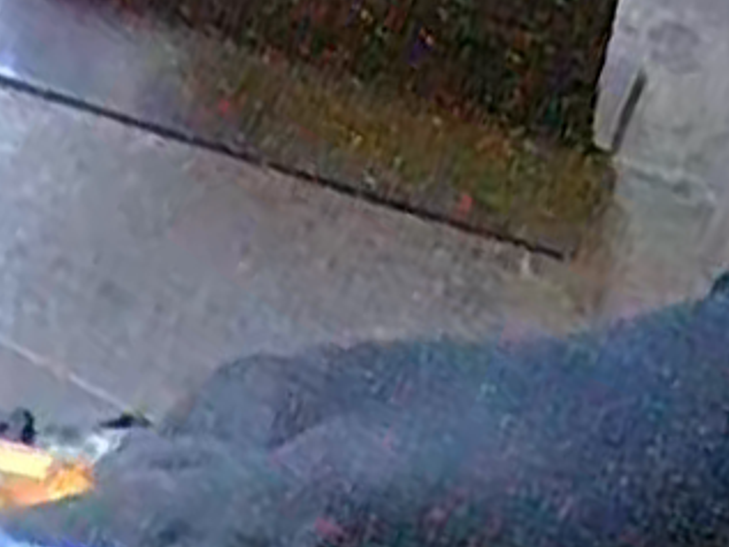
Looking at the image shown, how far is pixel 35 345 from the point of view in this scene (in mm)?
806

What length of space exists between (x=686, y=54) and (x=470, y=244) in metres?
0.173

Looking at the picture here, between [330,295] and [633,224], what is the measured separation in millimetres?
164

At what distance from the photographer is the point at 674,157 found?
2.822ft

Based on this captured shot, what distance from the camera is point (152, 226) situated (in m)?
0.832

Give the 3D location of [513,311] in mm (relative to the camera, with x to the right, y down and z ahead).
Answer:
(76, 19, 827)

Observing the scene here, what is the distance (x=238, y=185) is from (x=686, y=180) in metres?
0.238

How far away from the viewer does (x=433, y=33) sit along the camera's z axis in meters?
0.795

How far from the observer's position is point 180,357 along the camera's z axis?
0.809 metres

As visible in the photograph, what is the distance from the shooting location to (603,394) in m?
0.294

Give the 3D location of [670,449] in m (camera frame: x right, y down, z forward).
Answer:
(0.055, 0.031, 0.294)

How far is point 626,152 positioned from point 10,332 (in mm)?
335

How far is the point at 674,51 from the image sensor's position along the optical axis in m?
0.883

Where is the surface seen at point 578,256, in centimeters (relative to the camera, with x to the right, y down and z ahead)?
(11.0, -0.9, 83.2)

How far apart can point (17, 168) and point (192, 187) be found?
0.094 meters

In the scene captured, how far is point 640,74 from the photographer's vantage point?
870 mm

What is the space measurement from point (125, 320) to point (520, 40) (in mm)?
246

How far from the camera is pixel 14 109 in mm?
852
